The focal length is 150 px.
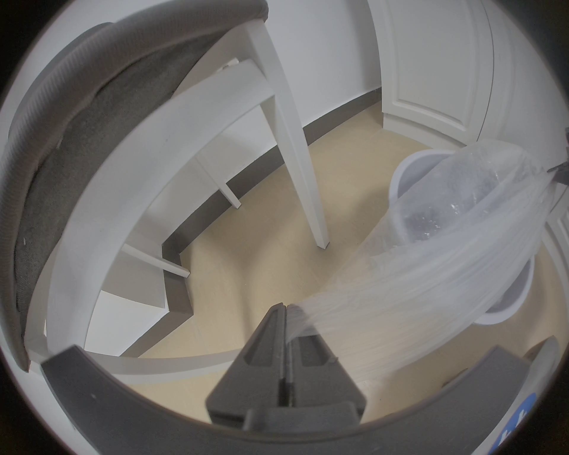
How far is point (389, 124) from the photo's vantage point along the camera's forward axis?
517 millimetres

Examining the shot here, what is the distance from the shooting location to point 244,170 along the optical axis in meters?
0.554

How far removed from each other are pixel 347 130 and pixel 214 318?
92.6 centimetres

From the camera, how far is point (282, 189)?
1.816 feet

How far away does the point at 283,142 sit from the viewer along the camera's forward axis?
0.158 meters

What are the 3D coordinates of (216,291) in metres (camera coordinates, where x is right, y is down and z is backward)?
(-0.208, 0.195, -0.423)

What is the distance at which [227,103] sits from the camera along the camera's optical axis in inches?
3.49

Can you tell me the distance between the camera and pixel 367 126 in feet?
1.977

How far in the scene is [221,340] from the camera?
13.43 inches

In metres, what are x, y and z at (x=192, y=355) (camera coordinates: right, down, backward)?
(-0.277, 0.385, -0.335)

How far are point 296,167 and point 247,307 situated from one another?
0.359m

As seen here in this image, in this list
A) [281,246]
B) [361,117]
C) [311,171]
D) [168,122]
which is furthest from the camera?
[361,117]

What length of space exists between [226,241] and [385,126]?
842mm

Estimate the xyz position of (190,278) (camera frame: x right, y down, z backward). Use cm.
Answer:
(-34.1, 18.2, -48.5)

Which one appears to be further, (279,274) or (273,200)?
(273,200)

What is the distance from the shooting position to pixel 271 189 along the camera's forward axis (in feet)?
1.870

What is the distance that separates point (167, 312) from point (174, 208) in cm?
34.1

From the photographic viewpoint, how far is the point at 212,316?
1.261 feet

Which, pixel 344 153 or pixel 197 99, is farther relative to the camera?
pixel 344 153

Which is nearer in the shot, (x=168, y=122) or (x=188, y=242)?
(x=168, y=122)

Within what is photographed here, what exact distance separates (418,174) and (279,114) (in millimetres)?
207

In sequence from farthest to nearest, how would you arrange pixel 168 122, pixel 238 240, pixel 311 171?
pixel 238 240
pixel 311 171
pixel 168 122

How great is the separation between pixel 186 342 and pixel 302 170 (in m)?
0.577
